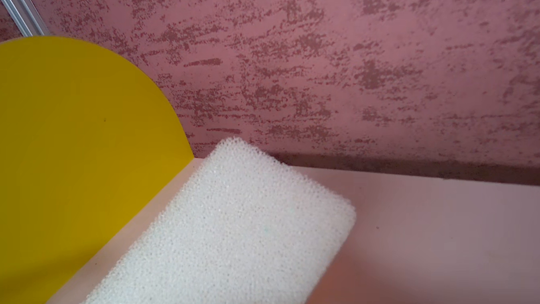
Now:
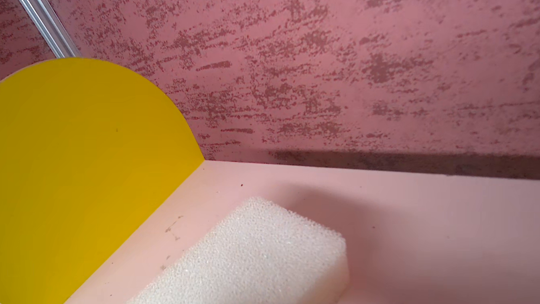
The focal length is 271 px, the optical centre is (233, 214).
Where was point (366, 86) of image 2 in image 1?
[358, 91]
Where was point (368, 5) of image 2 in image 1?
[364, 11]
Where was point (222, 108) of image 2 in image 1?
[209, 106]
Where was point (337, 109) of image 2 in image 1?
[327, 113]
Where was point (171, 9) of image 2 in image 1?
[160, 1]
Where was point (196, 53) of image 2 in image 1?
[185, 48]
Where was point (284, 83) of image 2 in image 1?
[276, 84]
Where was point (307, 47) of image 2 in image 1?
[301, 49]
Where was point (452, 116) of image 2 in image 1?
[437, 125]
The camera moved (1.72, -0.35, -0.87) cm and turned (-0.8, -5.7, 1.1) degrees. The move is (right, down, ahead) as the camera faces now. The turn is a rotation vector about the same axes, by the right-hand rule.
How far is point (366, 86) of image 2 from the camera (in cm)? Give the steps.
In image 1: (358, 91)
Lens distortion: small, but non-square pixels can throw off triangulation
Depth by eye ≈ 25.6 cm
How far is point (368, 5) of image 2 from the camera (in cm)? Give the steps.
In image 1: (364, 11)
Lens distortion: small, but non-square pixels can throw off triangulation
Depth by eye ≈ 21.6 cm
